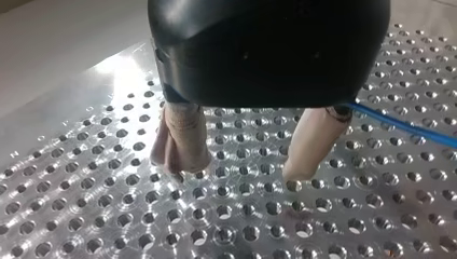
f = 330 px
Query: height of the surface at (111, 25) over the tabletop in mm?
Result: 0 mm
